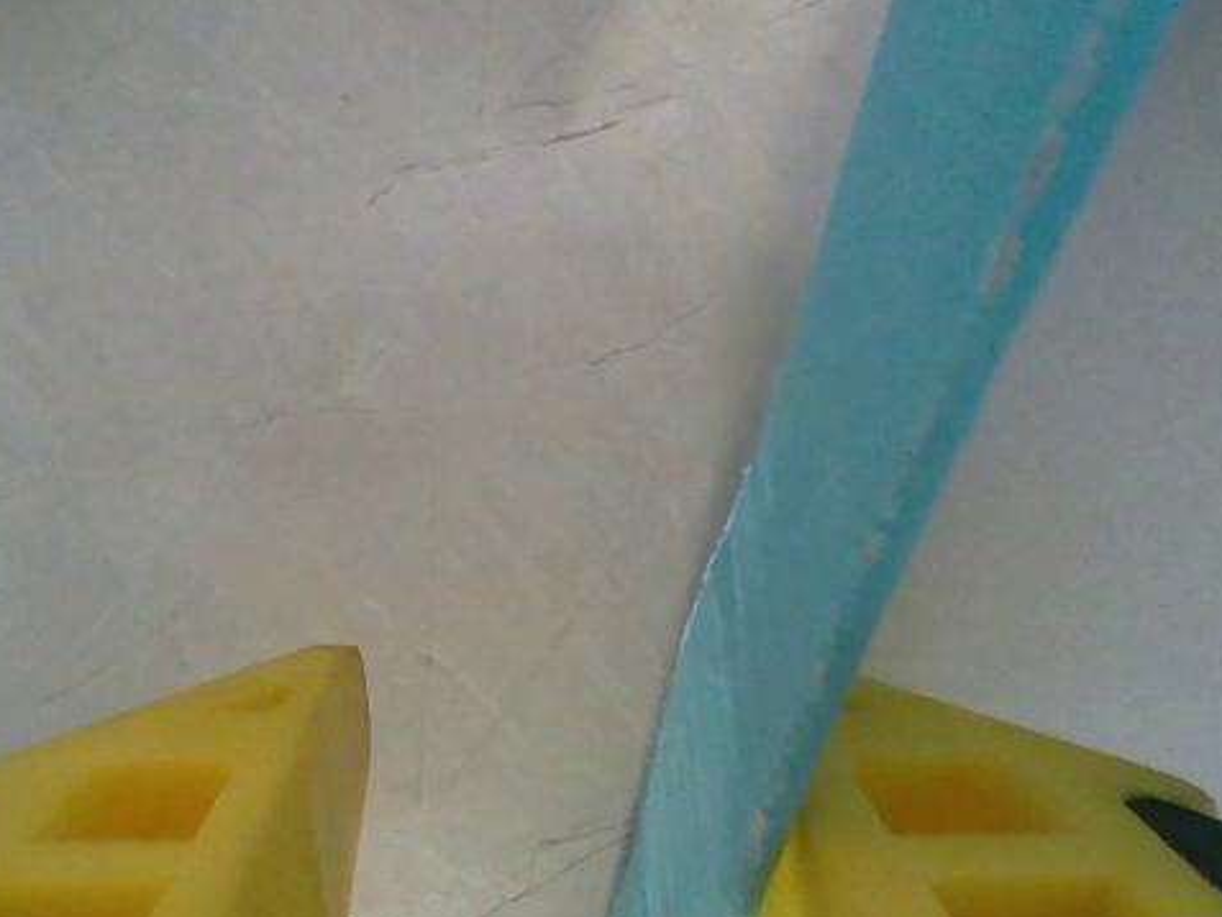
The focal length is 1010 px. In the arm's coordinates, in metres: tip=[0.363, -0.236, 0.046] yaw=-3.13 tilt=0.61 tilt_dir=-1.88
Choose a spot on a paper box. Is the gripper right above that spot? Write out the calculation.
Paper box: at (1161, 459)
Where the gripper would land: (487, 647)
Offset right in the picture ≈ 0.093 m
Offset up in the picture ≈ 0.021 m
Picture right, in the arm's axes = (cos(yaw), sin(yaw)) = (cos(-3.13), sin(-3.13)) = (-1.000, -0.012)
Picture up, in the arm's axes = (-sin(yaw), cos(yaw)) = (0.012, -1.000)
Move = offset right × picture right + offset up × picture up = 0.093 × (-1.000, -0.012) + 0.021 × (0.012, -1.000) = (-0.093, -0.022) m
New position = tip + move = (0.363, -0.236) + (-0.093, -0.022) = (0.270, -0.258) m
Length of the move = √((-0.093)² + (-0.022)²) = 0.096 m
Lined up (within 0.02 m)? 0.096 ≥ 0.02, so no
